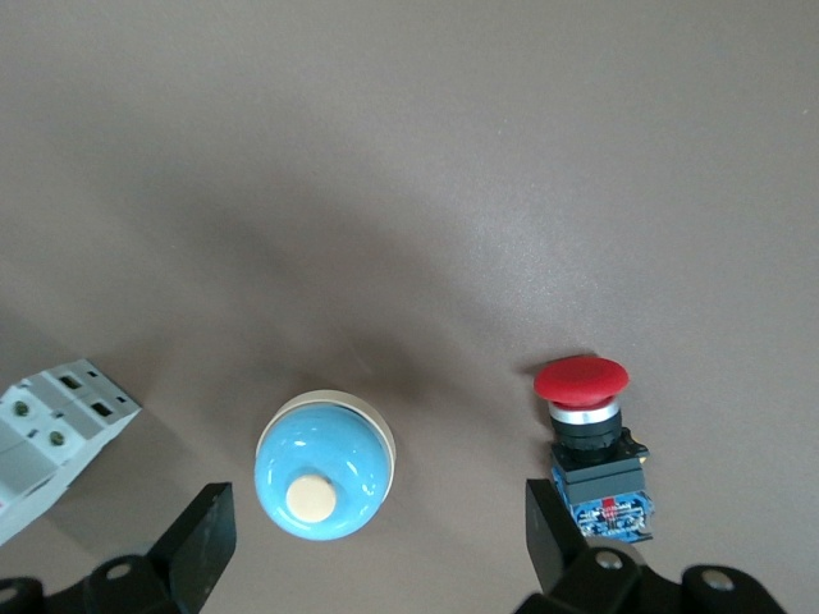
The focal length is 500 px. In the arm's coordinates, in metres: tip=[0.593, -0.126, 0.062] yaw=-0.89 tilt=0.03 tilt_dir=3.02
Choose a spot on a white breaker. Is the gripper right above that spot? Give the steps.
White breaker: pixel (67, 409)
Going straight down, the gripper lands at: (391, 415)
Error right in the image ≈ -0.129 m
Error up in the image ≈ 0.016 m
Image right, in the arm's axes = (cos(yaw), sin(yaw)) = (cos(-0.89), sin(-0.89)) = (0.629, -0.777)
Image up, in the arm's axes = (-sin(yaw), cos(yaw)) = (0.777, 0.629)
Move = error right × image right + error up × image up = -0.129 × (0.629, -0.777) + 0.016 × (0.777, 0.629) = (-0.069, 0.110) m
Target = tip + move = (0.593, -0.126) + (-0.069, 0.110) = (0.524, -0.016) m
Length of the move = √((-0.069)² + 0.110²) = 0.130 m
Lined up (within 0.02 m)? 0.130 ≥ 0.02, so no
